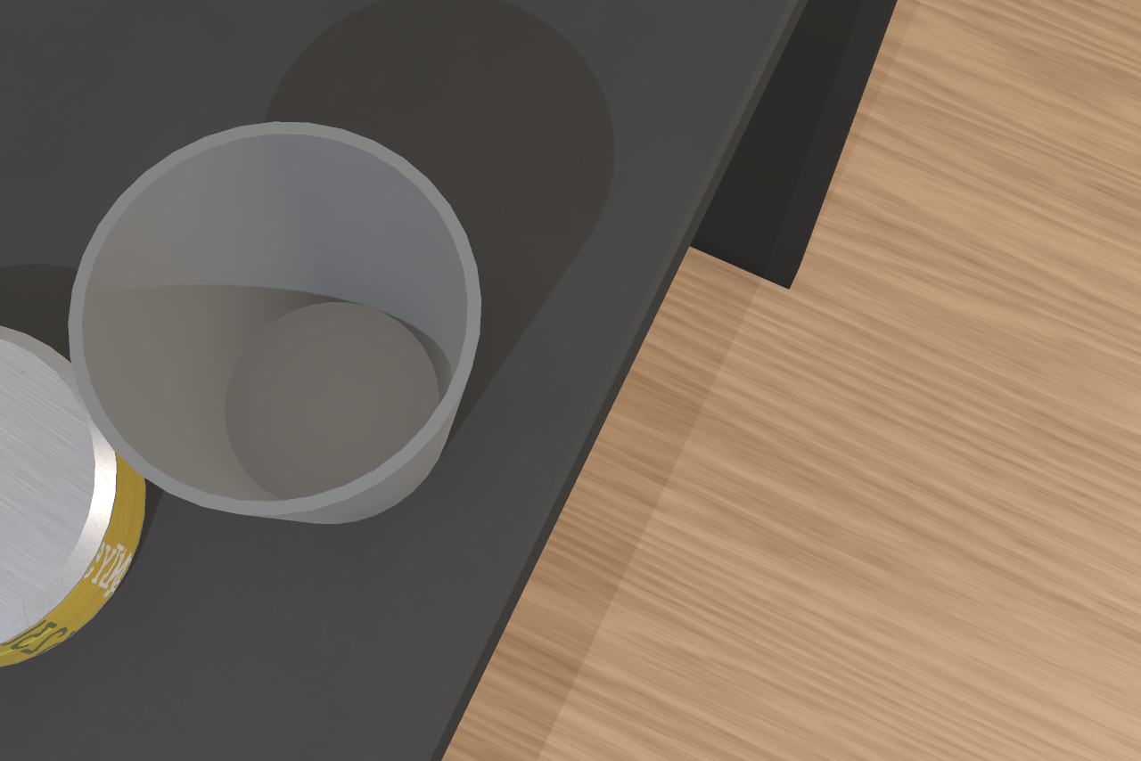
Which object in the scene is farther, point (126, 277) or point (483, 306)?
point (483, 306)

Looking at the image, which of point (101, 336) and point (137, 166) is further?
point (137, 166)

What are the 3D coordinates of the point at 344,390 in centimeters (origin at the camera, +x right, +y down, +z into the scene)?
(-6.0, 0.3, 42.8)

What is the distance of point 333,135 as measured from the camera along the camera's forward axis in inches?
14.24

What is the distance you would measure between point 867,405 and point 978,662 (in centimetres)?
21.0

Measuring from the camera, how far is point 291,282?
0.42 metres

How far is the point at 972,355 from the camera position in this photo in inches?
49.21

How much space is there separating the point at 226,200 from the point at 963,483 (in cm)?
93.3

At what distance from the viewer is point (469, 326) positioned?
0.35 metres

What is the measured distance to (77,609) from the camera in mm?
400

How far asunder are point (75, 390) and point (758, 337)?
90.1 centimetres

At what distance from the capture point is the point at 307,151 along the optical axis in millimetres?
368

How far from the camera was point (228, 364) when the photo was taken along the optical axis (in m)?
0.43

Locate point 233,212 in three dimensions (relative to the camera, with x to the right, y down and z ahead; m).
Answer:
(-0.081, -0.040, 0.385)

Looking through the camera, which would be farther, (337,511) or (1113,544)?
(1113,544)

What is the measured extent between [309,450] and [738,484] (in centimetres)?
82.8

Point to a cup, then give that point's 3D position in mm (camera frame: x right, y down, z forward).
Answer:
(278, 323), at (-79, -15, 433)

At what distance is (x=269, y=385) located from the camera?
0.43m
